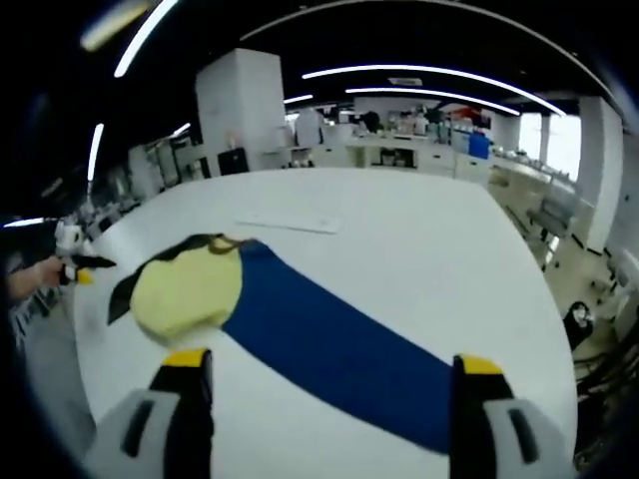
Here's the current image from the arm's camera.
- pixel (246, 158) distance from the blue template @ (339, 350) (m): 2.90
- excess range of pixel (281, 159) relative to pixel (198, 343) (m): 2.63
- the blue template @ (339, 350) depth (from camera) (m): 0.22
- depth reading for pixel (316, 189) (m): 0.70
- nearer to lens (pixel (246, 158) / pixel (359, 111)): pixel (246, 158)
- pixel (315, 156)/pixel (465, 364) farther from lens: pixel (315, 156)
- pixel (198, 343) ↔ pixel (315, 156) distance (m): 2.41
